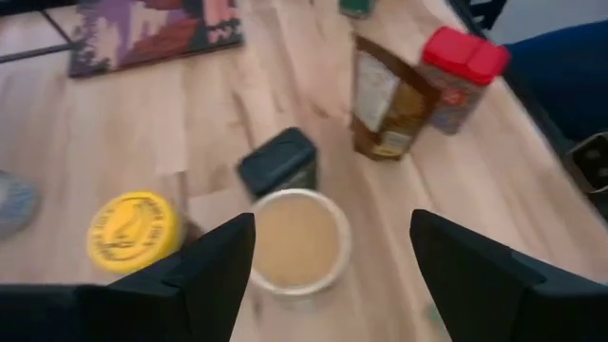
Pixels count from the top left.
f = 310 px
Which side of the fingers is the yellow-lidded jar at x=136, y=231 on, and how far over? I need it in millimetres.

left 103 mm

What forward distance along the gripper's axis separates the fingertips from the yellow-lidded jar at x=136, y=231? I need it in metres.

roughly 0.050 m

